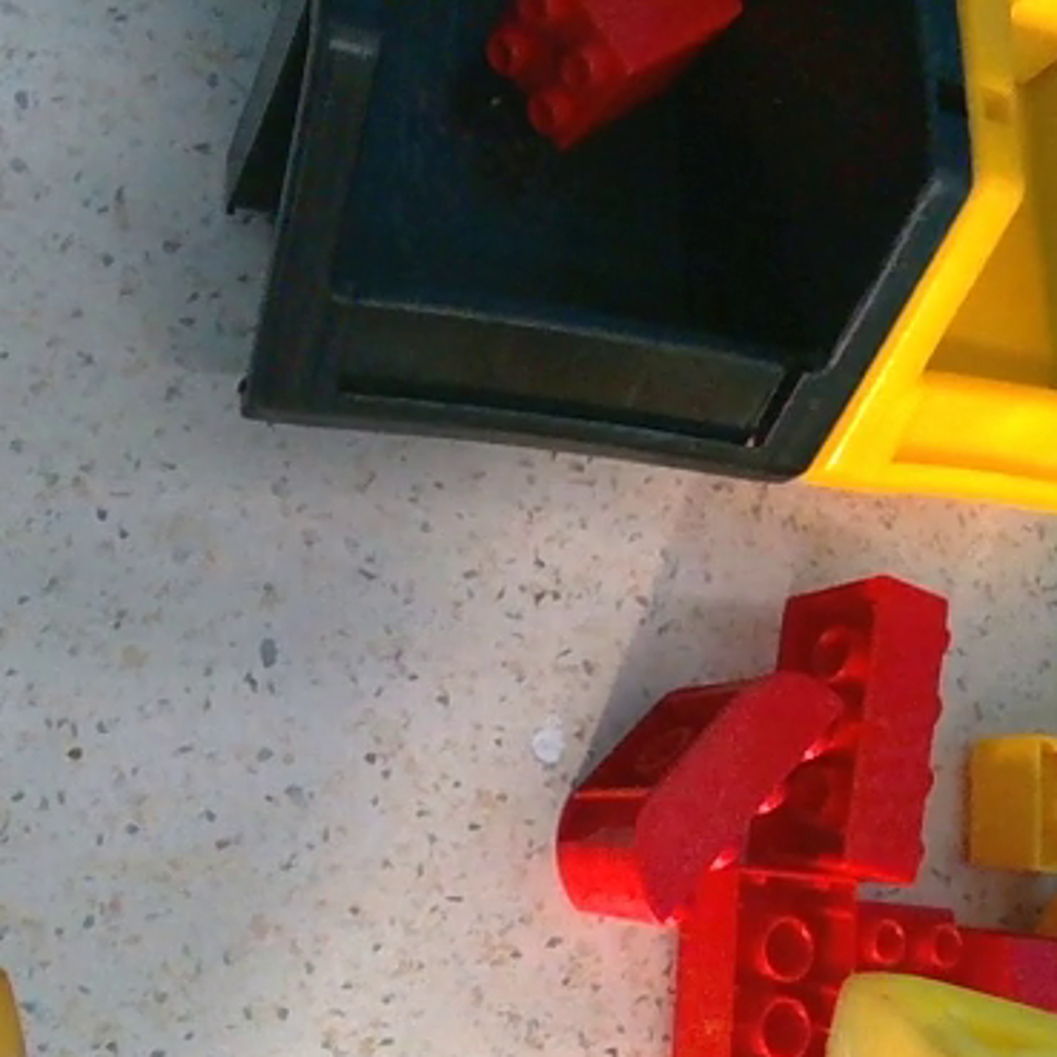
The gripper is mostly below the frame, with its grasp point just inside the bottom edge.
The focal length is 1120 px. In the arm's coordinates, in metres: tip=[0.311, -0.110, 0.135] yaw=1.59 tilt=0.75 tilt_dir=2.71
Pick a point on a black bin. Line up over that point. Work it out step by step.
Black bin: at (637, 256)
Where the gripper would land: (169, 922)
Error right in the picture ≈ 0.100 m
Error up in the picture ≈ 0.150 m
Picture right, in the arm's axes = (cos(yaw), sin(yaw)) = (cos(1.59), sin(1.59)) = (-0.019, 1.000)
Picture up, in the arm's axes = (-sin(yaw), cos(yaw)) = (-1.000, -0.019)
Move = error right × picture right + error up × picture up = 0.100 × (-0.019, 1.000) + 0.150 × (-1.000, -0.019) = (-0.152, 0.097) m
New position = tip + move = (0.311, -0.110) + (-0.152, 0.097) = (0.159, -0.013) m
Distance to move = √((-0.152)² + 0.097²) = 0.180 m
Lined up to begin with (within 0.02 m)? 0.180 ≥ 0.02, so no
